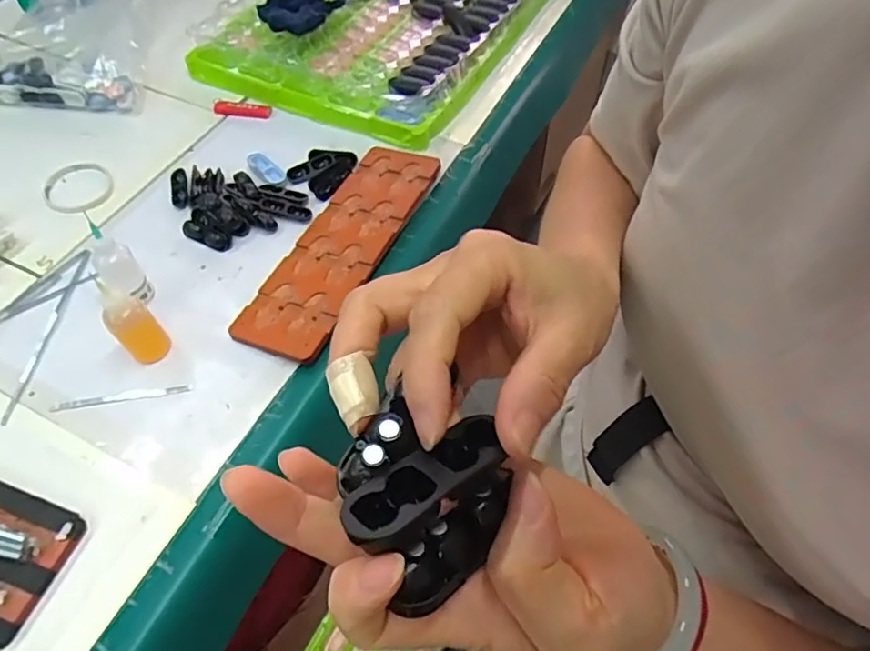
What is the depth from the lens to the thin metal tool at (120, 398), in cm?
56.7
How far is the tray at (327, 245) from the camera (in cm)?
66.5
